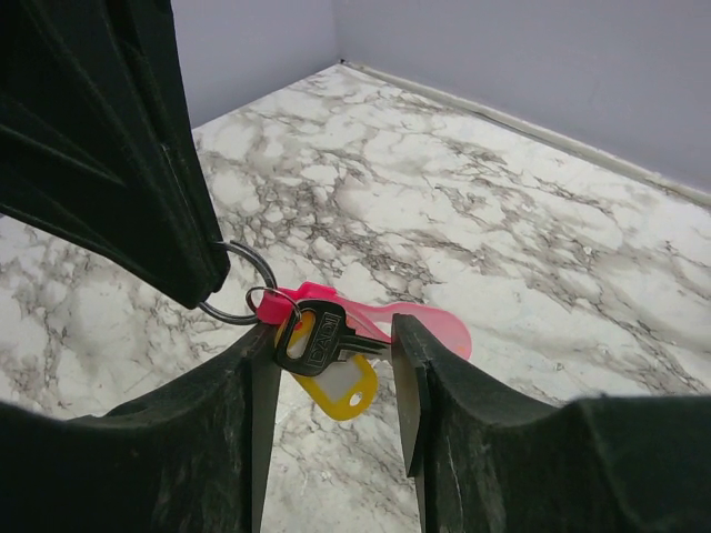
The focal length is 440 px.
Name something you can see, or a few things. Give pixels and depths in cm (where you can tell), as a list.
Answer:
- thin steel keyring (238,283)
- black-headed key (317,335): 13.6 cm
- yellow key tag (340,389): 14.8 cm

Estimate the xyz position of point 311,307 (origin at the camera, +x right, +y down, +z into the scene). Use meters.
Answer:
(-0.014, 0.012, 0.133)

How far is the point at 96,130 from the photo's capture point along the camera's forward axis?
0.349 feet

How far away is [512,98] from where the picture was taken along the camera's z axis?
644mm

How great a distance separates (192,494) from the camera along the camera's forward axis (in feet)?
0.206

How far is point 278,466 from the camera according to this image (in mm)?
336

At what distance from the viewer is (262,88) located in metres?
0.813

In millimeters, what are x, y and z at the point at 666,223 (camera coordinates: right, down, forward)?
(337, -49, 472)

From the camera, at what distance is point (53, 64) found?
10.0cm

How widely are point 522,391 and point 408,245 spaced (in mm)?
196

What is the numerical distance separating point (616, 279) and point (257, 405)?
0.428m

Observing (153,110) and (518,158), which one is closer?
(153,110)

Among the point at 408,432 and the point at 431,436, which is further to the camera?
the point at 408,432

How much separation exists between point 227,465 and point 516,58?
668mm

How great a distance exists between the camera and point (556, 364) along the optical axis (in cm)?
37.2

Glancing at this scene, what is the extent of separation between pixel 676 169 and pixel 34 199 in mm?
633

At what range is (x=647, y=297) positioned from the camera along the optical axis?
1.342 feet

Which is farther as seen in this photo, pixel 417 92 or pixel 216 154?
pixel 417 92
